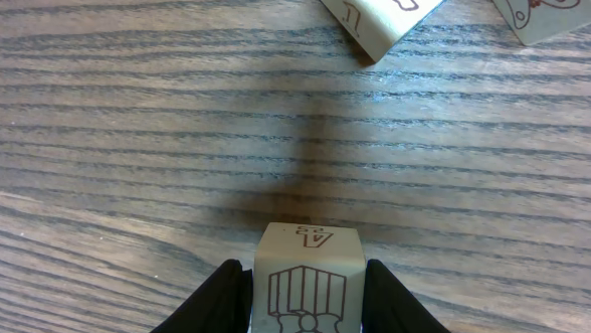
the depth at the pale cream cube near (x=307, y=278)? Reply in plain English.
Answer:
In camera coordinates, the pale cream cube near (x=307, y=278) has a depth of 8.6 cm.
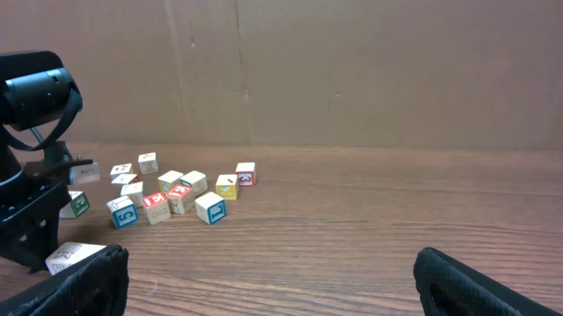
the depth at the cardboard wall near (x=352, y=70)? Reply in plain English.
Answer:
In camera coordinates, the cardboard wall near (x=352, y=70) has a depth of 55.2 cm.
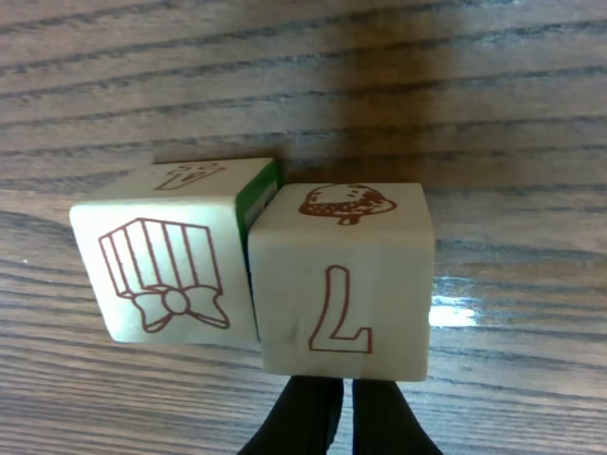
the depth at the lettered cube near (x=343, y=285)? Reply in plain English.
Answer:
In camera coordinates, the lettered cube near (x=343, y=285) has a depth of 6.7 cm.
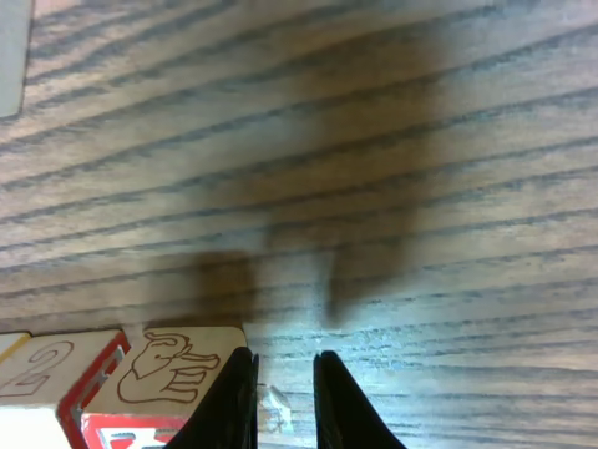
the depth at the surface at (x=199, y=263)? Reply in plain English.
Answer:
In camera coordinates, the surface at (x=199, y=263) has a depth of 10.3 cm.
